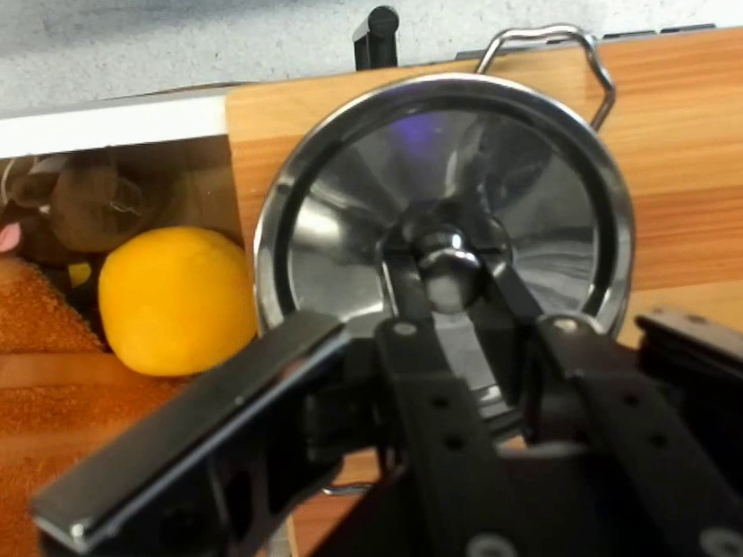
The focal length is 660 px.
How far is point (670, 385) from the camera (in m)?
0.119
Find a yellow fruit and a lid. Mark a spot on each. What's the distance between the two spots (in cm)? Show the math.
Yellow fruit: pixel (175, 282), depth ≈ 25.1 cm
Lid: pixel (456, 139), depth ≈ 16.4 cm
Gap in the image plane ≈ 10.3 cm
Depth gap = 25.1 - 16.4 = 8.7 cm
Distance = sqrt(gap in the image plane^2 + depth gap^2) = sqrt(10.3^2 + 8.7^2) = 13.5 cm
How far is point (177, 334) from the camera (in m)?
0.250
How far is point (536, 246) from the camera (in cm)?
17.3
